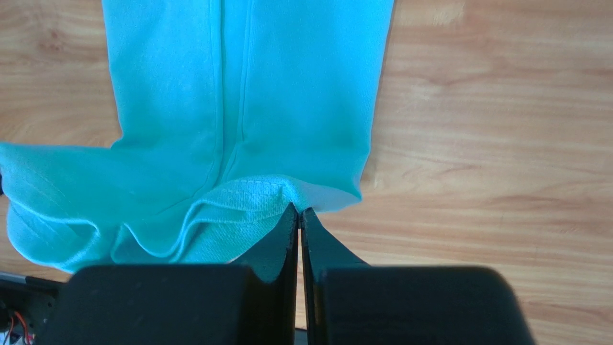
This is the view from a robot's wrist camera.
(1) Need depth of the green tee at (x=237, y=86) from the camera.
(A) 531 millimeters (B) 1128 millimeters (C) 250 millimeters
Solution: (C) 250 millimeters
(2) Guess how far the table at (x=496, y=143) is from the lens.
(A) 227 millimeters (B) 127 millimeters
Solution: (A) 227 millimeters
(3) Depth to the surface at (x=223, y=71), please.
(A) 493 millimeters (B) 692 millimeters (C) 250 millimeters (D) 351 millimeters
Solution: (C) 250 millimeters
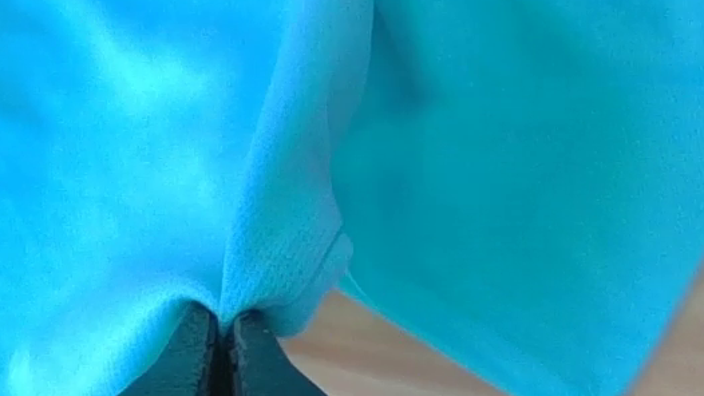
(4) Need depth of the surface at (x=300, y=359) from the camera.
(A) 560 millimeters (B) 246 millimeters (C) 163 millimeters (D) 371 millimeters
Solution: (D) 371 millimeters
(5) Guess how far the surface at (x=624, y=42) is from the lens.
(A) 332 millimeters (B) 546 millimeters (C) 898 millimeters
Solution: (A) 332 millimeters
(6) Depth to the surface at (x=617, y=233), please.
(A) 463 millimeters (B) 329 millimeters (C) 234 millimeters
Solution: (B) 329 millimeters
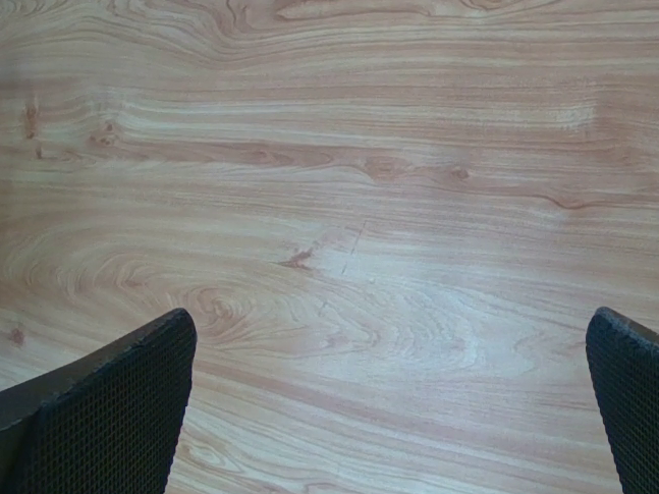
(7) Need depth of the wooden table at (x=488, y=101) from the camera.
(A) 168 millimeters (B) 341 millimeters
Solution: (B) 341 millimeters
(8) Guess how far the surface at (x=299, y=329) is from the lens.
(A) 393 millimeters (B) 200 millimeters (C) 102 millimeters
Solution: (A) 393 millimeters
(9) Depth to the surface at (x=446, y=493), please.
(A) 518 millimeters (B) 337 millimeters
Solution: (B) 337 millimeters
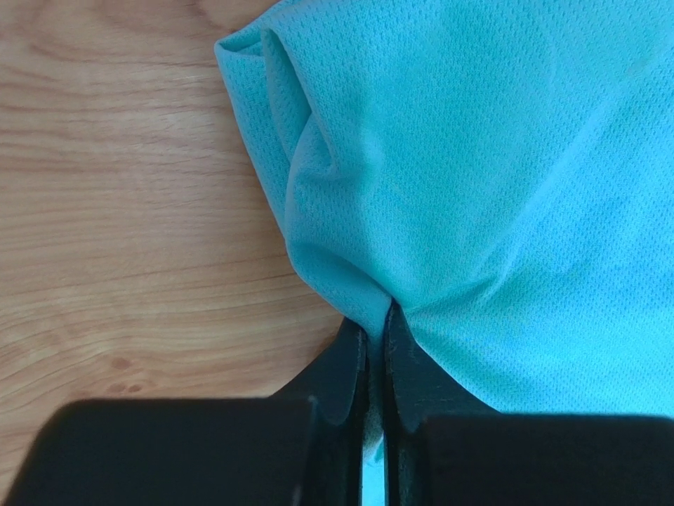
(10) Need depth of the mint-green t-shirt at (x=556, y=210) from the camera.
(A) 134 millimeters (B) 226 millimeters
Solution: (A) 134 millimeters
(11) Guess how far the surface at (x=18, y=287) is from the lens.
(A) 138 millimeters (B) 217 millimeters
Solution: (A) 138 millimeters
(12) Depth to the surface at (x=37, y=83), please.
(A) 249 millimeters (B) 115 millimeters
Solution: (B) 115 millimeters
